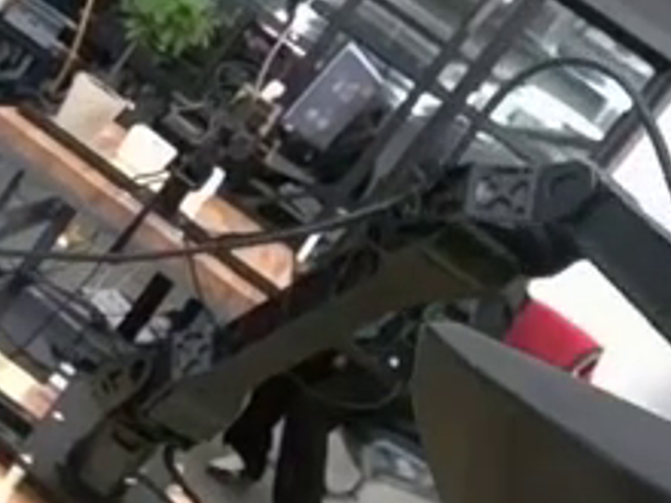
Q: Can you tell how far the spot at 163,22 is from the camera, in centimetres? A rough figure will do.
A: 223 cm
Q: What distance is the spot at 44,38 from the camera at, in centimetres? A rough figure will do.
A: 350 cm
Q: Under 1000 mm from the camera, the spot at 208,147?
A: no
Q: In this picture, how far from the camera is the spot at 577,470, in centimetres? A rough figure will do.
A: 8 cm
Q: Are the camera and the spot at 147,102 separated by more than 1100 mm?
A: yes
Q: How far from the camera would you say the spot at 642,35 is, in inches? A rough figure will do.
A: 188 in
